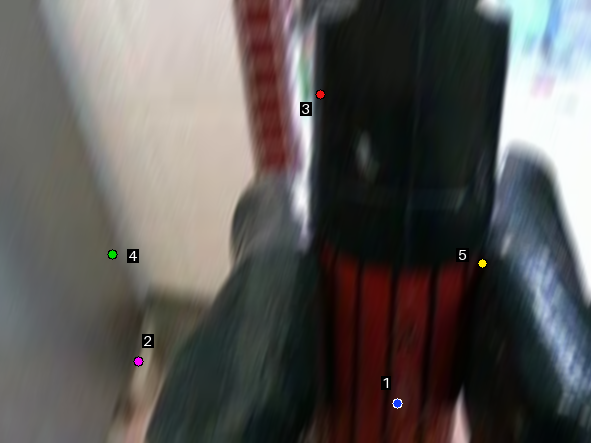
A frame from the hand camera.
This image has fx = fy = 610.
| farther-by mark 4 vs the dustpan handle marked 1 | 0.951 meters |
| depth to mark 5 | 0.072 meters |
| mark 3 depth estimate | 0.068 meters |
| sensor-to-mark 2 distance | 1.098 meters |
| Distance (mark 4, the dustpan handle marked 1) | 1.002 meters |
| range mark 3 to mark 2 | 1.098 meters |
